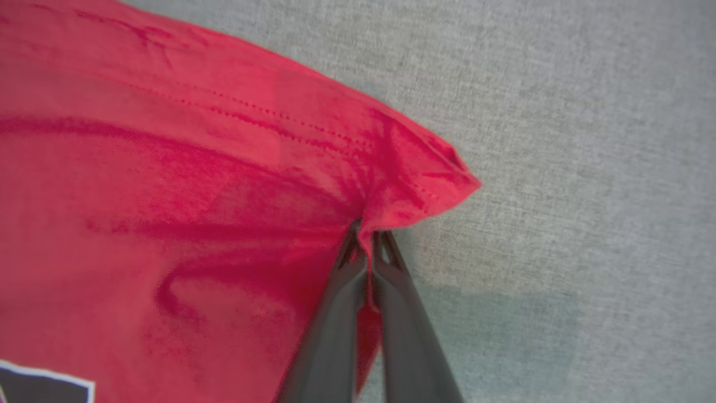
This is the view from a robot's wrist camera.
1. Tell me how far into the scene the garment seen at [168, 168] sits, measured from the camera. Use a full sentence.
Looking through the camera, the garment seen at [168, 168] is about 9.0 centimetres away.
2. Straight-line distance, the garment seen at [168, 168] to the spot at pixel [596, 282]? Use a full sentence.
The garment seen at [168, 168] and the spot at pixel [596, 282] sit about 15.6 centimetres from each other.
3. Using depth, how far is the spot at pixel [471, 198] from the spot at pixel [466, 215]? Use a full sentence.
The Euclidean distance from the spot at pixel [471, 198] to the spot at pixel [466, 215] measures 0.6 centimetres.
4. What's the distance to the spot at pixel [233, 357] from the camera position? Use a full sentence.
From the look of it, the spot at pixel [233, 357] is 10.1 centimetres from the camera.
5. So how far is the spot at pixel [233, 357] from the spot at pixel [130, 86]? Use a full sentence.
Measured in 3D, the distance from the spot at pixel [233, 357] to the spot at pixel [130, 86] is 10.1 centimetres.
